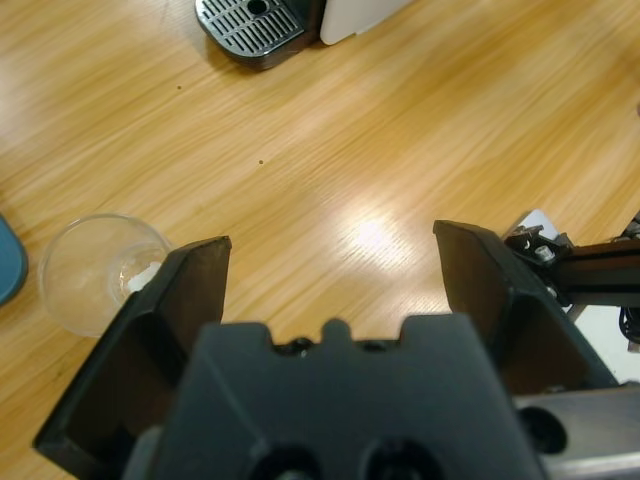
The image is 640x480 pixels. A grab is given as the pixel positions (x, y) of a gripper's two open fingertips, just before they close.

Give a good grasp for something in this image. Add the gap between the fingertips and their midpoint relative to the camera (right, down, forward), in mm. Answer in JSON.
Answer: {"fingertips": [[146, 247], [169, 220]], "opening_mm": 27, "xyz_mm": [-131, -20, 230]}

